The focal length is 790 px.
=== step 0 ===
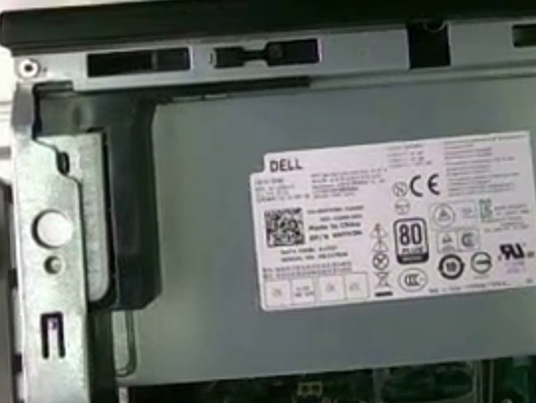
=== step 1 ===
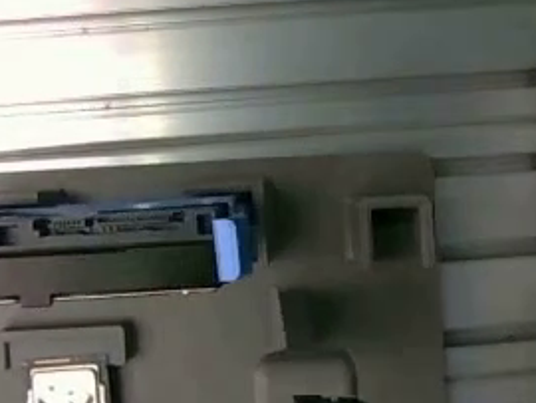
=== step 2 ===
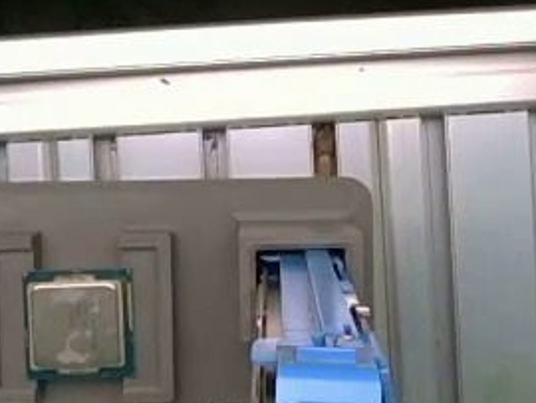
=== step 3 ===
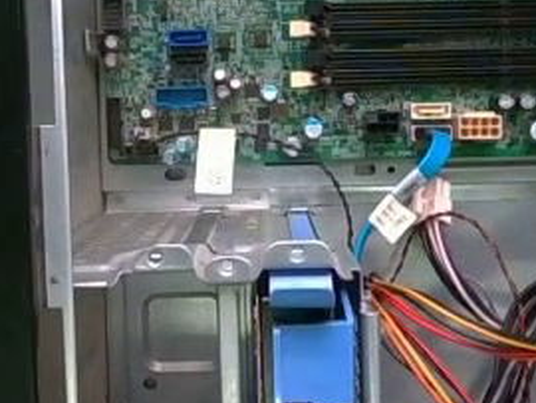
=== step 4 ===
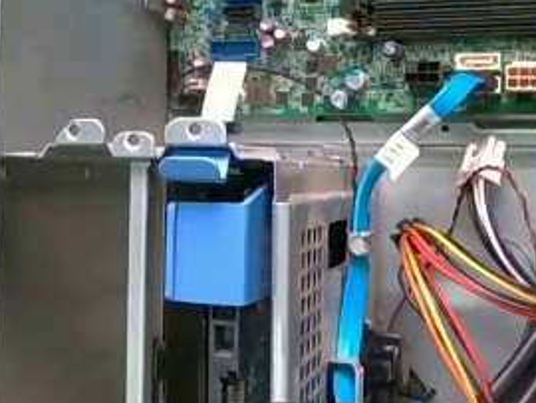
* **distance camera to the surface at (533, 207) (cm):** 32.0
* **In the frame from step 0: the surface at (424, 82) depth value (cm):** 21.2
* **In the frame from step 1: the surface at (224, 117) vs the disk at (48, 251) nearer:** disk at (48, 251)
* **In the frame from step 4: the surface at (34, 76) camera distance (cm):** 27.3
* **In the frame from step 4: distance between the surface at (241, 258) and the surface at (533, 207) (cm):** 16.5
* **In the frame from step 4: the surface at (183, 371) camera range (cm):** 21.2
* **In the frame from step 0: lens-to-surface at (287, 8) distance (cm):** 20.2
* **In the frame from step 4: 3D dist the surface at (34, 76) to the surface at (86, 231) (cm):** 6.5
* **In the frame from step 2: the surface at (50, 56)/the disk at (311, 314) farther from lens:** surface at (50, 56)
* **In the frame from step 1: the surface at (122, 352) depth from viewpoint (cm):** 35.5
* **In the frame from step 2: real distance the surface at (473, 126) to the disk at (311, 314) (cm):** 13.8
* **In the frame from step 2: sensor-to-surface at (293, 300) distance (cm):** 19.1
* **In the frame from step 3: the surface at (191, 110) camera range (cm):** 33.5
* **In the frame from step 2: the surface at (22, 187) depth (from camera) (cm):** 28.2
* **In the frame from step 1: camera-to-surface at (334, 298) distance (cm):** 36.6
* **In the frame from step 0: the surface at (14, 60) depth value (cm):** 20.3
